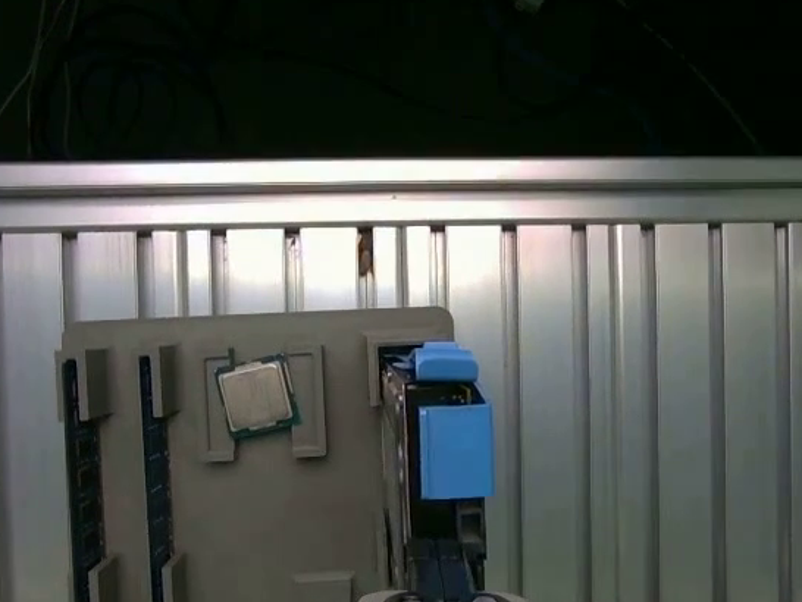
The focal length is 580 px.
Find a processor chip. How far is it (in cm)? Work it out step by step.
Location: (257, 394)
Endpoints: (249, 363), (265, 430)
Apparent size = √((265 - 249)² + (430 - 363)²) = 69 px
True size ≈ 3.5 cm
Depth = focal length × true size / apparent size = 580 × 3.5 / 69 = 29.4 cm
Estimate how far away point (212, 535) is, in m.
0.310
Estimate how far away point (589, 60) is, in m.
1.114
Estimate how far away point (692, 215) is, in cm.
32.6
